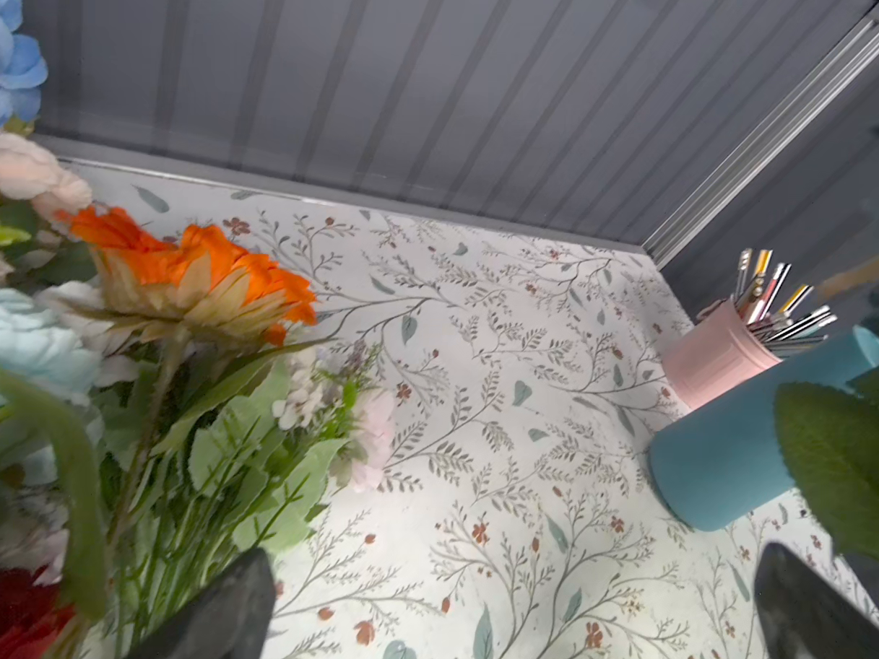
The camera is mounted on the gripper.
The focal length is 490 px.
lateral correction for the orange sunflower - 12.3 cm left
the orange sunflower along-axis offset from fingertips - 11.1 cm
